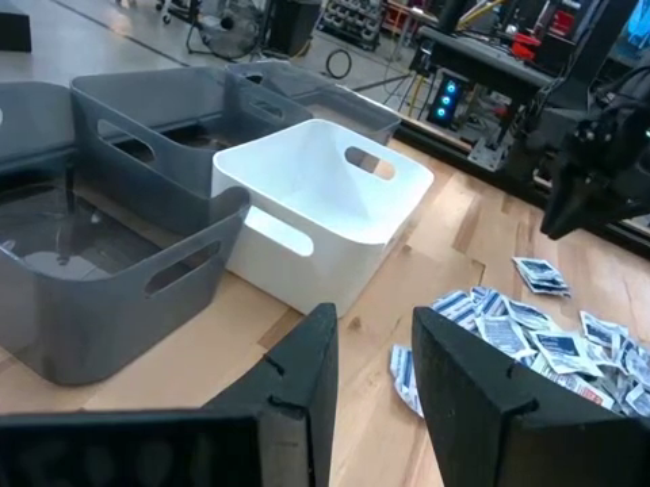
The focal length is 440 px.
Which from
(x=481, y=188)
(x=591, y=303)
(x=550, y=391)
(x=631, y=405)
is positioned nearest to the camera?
(x=550, y=391)

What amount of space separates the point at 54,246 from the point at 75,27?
9.937ft

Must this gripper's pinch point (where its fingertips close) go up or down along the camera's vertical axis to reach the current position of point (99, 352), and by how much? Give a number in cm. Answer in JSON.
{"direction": "down", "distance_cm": 4.0}

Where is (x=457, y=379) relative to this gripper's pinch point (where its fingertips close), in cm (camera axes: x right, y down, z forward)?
(0.9, 0.5, -3.4)

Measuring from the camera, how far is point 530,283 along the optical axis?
50.3cm

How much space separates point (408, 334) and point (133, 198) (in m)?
0.259

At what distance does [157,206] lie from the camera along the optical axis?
1.180ft

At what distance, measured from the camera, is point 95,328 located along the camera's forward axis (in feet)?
0.749

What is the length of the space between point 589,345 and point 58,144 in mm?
516

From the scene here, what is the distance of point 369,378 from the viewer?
0.317 meters

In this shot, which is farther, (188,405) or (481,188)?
(481,188)

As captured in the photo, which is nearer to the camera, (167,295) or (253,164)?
(167,295)

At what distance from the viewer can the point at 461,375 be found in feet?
0.241

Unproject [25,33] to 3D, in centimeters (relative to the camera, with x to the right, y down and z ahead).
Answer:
(-154.4, -108.5, 228.7)

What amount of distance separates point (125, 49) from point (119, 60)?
0.216 meters

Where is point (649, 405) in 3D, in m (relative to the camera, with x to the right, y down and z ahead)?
(0.275, 0.137, 0.358)

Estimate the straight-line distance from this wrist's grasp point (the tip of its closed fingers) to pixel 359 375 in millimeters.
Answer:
221

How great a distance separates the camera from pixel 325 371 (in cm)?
7.7

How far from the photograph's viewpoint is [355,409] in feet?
0.957

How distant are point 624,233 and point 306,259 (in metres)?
0.642

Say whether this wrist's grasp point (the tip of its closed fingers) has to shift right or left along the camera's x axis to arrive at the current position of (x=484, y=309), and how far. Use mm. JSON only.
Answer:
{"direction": "right", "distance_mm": 135}

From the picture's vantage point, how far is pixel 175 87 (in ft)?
1.563

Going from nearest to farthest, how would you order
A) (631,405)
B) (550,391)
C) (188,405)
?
(550,391) → (188,405) → (631,405)

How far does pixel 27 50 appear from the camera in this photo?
7.681ft

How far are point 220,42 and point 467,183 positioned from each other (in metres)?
2.915

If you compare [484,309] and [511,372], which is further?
[484,309]

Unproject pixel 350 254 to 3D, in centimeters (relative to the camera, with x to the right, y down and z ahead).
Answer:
(1.7, 0.8, 29.4)
